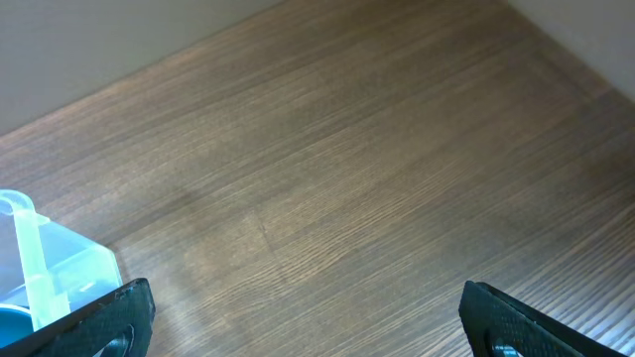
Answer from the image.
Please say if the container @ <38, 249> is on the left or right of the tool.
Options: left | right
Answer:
left
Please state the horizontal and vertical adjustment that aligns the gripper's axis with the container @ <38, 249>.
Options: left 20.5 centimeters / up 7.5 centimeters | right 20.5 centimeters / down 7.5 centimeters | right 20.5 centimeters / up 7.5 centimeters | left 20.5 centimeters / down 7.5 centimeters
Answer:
left 20.5 centimeters / down 7.5 centimeters
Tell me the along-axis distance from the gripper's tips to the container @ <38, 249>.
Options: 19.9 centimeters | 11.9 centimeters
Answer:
11.9 centimeters
